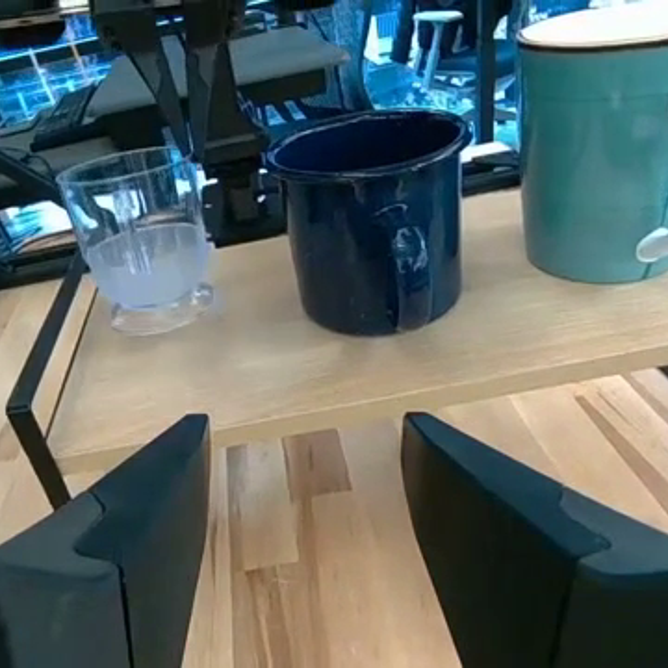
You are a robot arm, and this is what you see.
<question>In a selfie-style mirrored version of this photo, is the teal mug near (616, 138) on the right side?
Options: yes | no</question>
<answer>no</answer>
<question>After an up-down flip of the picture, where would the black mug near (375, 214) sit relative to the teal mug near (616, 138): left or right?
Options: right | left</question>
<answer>left</answer>
